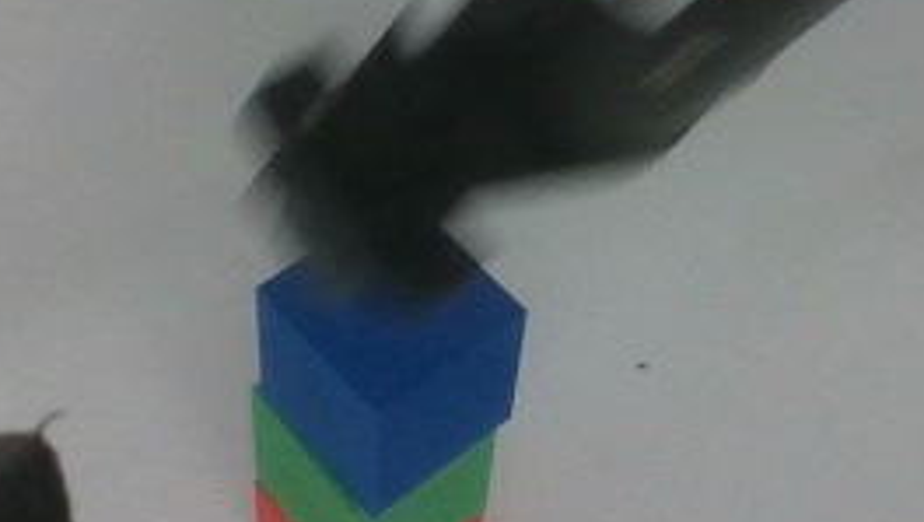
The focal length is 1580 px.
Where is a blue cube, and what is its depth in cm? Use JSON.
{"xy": [390, 373], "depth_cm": 39.6}
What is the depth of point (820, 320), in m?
0.593
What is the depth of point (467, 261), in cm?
32.0
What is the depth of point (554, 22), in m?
0.252
